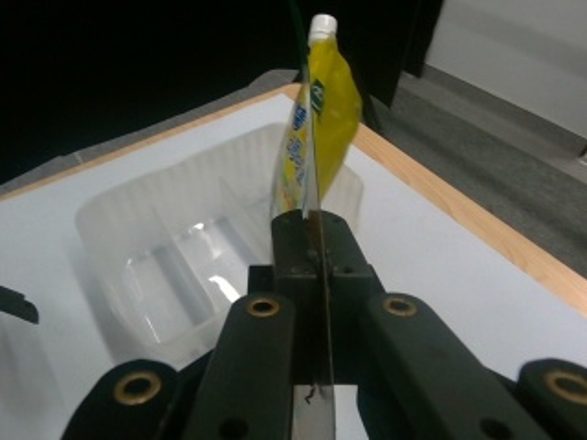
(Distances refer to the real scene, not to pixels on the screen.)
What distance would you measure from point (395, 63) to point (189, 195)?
1238 millimetres

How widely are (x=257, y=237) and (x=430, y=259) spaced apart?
0.18m

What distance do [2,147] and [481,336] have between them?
1.34 meters

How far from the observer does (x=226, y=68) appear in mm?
1499

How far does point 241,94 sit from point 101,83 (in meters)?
0.57

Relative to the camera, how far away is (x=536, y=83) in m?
1.58

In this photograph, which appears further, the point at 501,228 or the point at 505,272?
the point at 501,228

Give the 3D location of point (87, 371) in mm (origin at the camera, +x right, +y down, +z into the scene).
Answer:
(-179, 131, 333)

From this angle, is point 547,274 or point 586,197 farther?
point 586,197

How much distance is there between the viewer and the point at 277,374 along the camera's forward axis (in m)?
0.06

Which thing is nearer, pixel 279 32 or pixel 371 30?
pixel 371 30

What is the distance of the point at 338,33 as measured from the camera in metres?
1.54

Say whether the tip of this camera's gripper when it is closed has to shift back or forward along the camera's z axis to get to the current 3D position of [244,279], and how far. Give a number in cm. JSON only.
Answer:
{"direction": "forward", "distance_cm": 28.7}

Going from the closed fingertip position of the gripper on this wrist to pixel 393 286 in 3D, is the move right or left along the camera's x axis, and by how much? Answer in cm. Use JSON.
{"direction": "right", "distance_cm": 9.5}

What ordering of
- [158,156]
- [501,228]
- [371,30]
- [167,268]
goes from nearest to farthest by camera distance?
[167,268], [501,228], [158,156], [371,30]

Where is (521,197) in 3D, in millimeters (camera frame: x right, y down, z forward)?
(801, -81, 1445)

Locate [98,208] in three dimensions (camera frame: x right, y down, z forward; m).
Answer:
(-0.177, -0.011, 0.351)

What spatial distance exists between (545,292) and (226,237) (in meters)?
0.32

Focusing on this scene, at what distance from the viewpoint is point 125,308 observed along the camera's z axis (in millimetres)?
371

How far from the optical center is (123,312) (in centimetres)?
36.7

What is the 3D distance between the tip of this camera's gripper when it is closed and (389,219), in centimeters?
36.2

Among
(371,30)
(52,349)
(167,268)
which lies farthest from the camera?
(371,30)

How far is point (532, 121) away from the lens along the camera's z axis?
5.415 ft

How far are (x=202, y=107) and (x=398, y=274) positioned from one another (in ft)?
4.49

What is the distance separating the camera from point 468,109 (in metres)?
1.79

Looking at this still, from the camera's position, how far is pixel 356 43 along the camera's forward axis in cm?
151.7

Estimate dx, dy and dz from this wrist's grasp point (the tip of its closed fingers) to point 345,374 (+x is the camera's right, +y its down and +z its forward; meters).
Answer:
(0.008, 0.024, -0.033)
